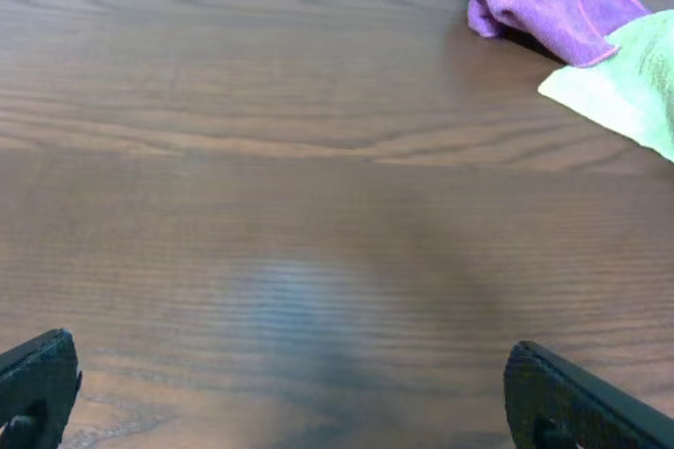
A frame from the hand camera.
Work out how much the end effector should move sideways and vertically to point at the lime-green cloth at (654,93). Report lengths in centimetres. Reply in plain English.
Slide 29.6 cm to the right and 0.9 cm up.
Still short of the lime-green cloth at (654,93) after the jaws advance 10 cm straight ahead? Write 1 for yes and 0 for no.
1
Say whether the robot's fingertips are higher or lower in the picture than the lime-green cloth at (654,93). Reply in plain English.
In the picture, the robot's fingertips appear lower than the lime-green cloth at (654,93).
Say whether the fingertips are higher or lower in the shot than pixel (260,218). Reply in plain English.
In the shot, the fingertips appear lower than pixel (260,218).
